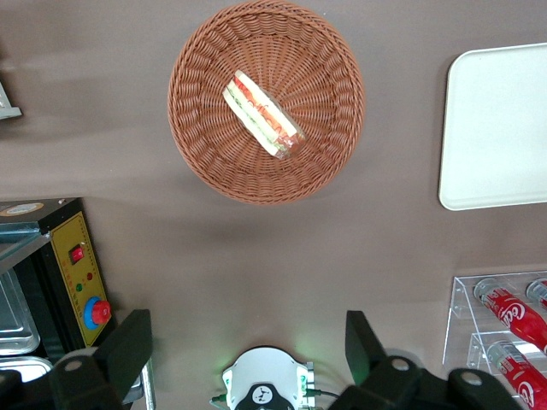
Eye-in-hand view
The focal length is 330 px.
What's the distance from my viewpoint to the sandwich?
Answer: 17.8 in
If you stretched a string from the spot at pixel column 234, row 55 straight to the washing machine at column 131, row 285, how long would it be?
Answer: not in the image
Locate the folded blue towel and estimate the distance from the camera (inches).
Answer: folded blue towel not visible
